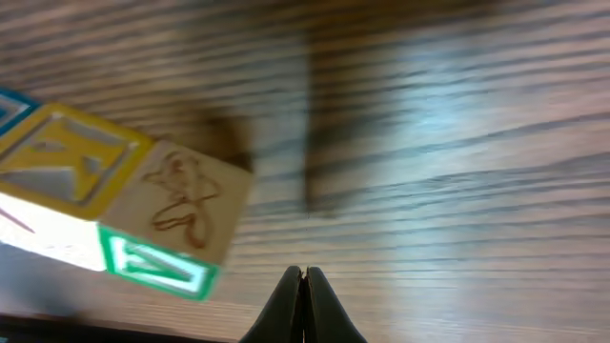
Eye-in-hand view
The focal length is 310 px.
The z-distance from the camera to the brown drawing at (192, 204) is 8.0 centimetres.
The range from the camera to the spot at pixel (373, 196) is 9.1 centimetres.
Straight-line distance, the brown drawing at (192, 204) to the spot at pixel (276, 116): 3.1 centimetres.
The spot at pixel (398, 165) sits 8.1 centimetres from the camera.
